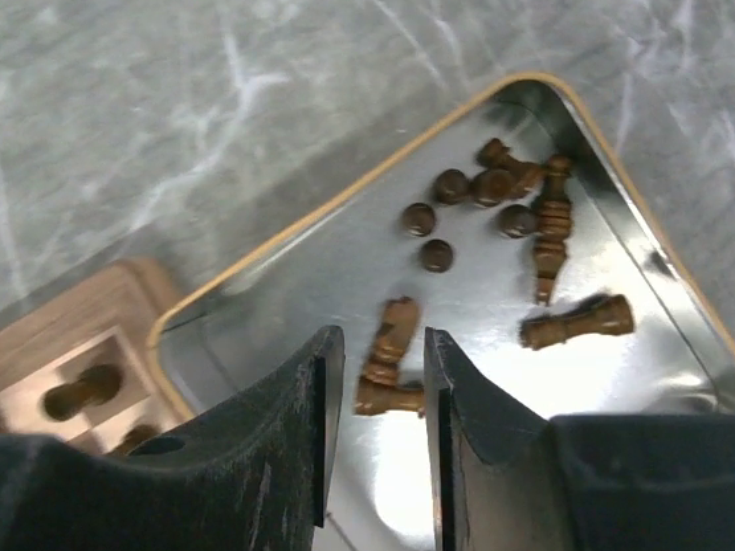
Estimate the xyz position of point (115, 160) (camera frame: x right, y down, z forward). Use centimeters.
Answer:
(-11.5, -5.2, 26.9)

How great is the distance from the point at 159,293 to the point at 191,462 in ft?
0.649

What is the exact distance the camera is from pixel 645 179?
0.252 meters

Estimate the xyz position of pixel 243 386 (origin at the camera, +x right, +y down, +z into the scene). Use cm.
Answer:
(-5.7, 5.1, 27.1)

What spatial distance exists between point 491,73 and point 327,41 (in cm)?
7.5

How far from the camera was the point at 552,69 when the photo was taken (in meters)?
0.251

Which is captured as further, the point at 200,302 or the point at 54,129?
the point at 54,129

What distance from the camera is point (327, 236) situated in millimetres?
262

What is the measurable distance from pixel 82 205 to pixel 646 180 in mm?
258

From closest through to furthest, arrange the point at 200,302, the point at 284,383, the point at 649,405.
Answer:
the point at 284,383 → the point at 200,302 → the point at 649,405

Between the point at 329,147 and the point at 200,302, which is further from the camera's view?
the point at 329,147

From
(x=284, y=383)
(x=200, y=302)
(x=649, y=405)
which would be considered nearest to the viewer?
(x=284, y=383)

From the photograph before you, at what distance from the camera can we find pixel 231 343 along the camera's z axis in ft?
0.885

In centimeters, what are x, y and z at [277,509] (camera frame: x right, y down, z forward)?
(-1.3, 3.3, 8.2)

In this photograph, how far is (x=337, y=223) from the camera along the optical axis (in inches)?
10.30

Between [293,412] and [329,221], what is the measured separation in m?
0.173

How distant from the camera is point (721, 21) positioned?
0.798 feet

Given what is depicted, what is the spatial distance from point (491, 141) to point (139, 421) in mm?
193

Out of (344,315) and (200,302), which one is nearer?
(200,302)

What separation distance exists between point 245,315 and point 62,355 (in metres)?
0.077

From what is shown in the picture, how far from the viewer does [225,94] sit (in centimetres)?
26.3

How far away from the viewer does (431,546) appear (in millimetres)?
273

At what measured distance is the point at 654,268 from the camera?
0.802 ft
